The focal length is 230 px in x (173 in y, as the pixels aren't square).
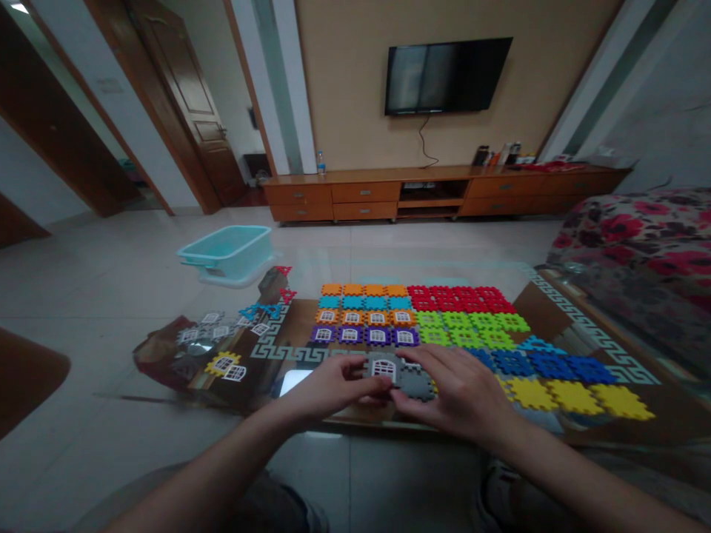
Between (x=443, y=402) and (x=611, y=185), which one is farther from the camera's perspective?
(x=611, y=185)

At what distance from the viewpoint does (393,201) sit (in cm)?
176.2

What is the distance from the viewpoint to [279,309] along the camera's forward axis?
0.556 metres

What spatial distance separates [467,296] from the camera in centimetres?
58.4

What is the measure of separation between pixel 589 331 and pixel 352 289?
19.67 inches

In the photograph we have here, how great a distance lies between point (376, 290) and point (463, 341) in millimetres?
236

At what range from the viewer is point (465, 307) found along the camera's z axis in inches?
21.55

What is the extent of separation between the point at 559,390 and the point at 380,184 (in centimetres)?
166.4

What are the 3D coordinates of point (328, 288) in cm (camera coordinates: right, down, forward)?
(-7.4, 7.8, 61.7)

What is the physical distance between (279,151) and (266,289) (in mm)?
1716

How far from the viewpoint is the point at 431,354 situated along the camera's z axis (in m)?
0.280

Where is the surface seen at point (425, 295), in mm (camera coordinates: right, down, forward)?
(172, 96, 589)

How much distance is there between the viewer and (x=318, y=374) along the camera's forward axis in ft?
0.907

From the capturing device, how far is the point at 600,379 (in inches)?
15.74

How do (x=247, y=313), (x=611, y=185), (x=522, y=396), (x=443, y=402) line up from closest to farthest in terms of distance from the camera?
(x=443, y=402) → (x=522, y=396) → (x=247, y=313) → (x=611, y=185)

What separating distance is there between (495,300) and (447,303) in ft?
0.369

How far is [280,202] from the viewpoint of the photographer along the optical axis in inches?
71.96

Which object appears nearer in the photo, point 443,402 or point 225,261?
point 443,402

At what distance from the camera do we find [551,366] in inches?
16.69

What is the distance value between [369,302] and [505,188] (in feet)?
6.005

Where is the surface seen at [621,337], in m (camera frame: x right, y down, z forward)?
(0.644, 0.228, 0.608)

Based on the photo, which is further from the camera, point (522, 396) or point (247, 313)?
point (247, 313)

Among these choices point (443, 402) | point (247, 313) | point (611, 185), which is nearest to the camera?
point (443, 402)
